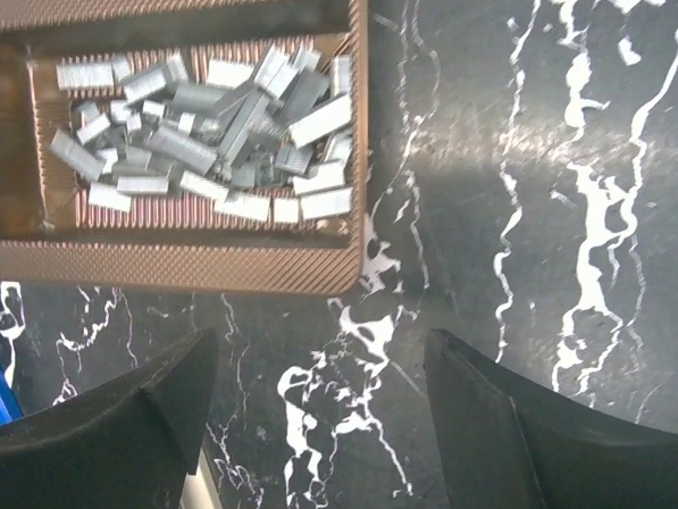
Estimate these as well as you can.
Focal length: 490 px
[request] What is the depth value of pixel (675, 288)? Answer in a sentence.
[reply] The range from the camera to pixel (675, 288) is 21.2cm.
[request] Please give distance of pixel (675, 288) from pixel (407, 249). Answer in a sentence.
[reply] The 3D distance between pixel (675, 288) and pixel (407, 249) comes to 11.5cm.
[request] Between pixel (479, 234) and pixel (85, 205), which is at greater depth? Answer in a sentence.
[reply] Between pixel (479, 234) and pixel (85, 205), the more distant from the lens is pixel (85, 205).
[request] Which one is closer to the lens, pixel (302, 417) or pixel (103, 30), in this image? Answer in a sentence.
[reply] Of pixel (302, 417) and pixel (103, 30), nearest the camera position is pixel (103, 30).
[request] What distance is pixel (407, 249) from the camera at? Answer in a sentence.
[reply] Judging by eye, pixel (407, 249) is 23.6cm from the camera.
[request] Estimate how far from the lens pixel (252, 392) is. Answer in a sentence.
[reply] Judging by eye, pixel (252, 392) is 26.7cm from the camera.
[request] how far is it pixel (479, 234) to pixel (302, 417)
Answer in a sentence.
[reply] Pixel (479, 234) and pixel (302, 417) sit about 13.3cm from each other.
